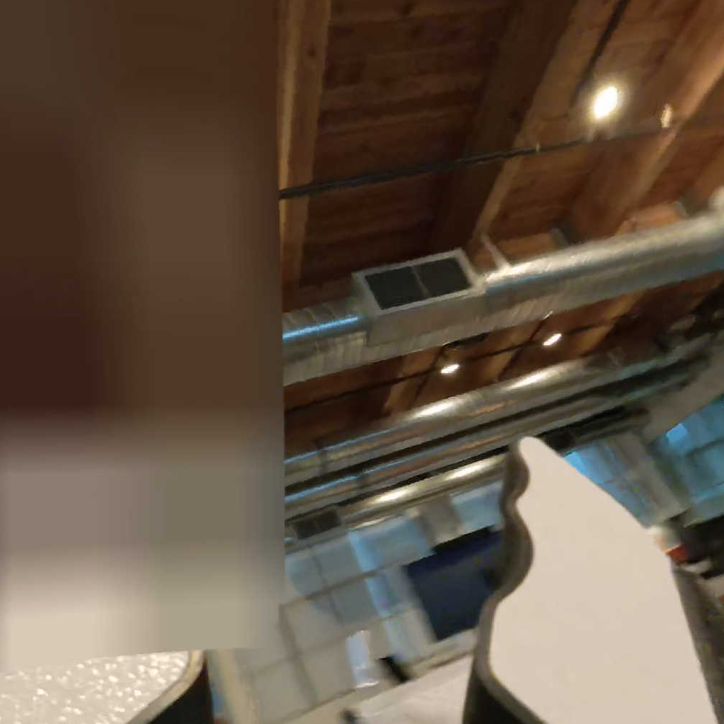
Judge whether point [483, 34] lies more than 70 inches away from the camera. Yes.
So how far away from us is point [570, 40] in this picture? 294.1 centimetres.
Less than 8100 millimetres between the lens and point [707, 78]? Yes.
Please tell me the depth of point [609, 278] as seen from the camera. 408.6 centimetres.
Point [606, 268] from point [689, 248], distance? 67.2 centimetres.
